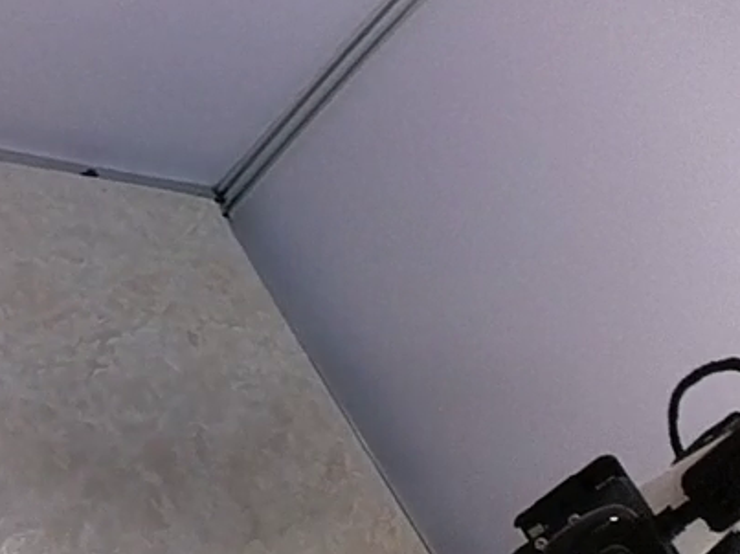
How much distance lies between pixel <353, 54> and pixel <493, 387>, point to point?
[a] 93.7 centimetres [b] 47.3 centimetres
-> b
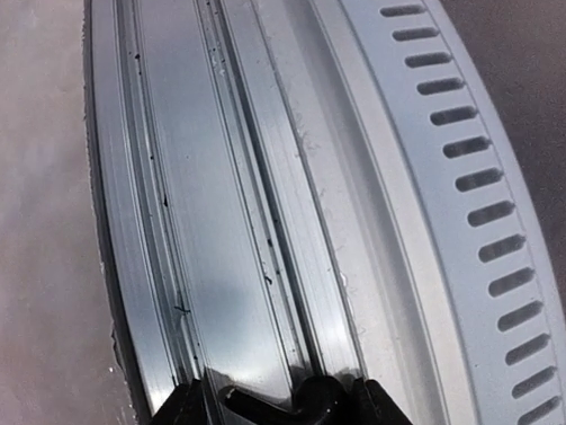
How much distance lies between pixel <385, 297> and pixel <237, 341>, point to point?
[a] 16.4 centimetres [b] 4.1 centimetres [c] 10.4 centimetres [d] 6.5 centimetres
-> b
